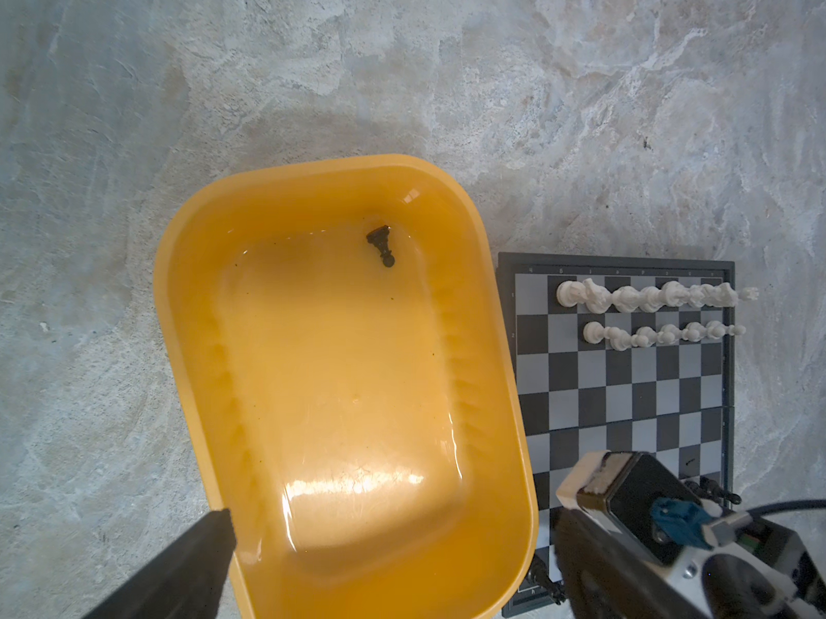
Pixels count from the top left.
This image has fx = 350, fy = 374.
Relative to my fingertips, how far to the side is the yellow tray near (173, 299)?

Left: 9.3 cm.

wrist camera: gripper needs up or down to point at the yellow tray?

Up.

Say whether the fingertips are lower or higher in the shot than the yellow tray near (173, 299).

Lower.

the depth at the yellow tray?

14.9 cm.

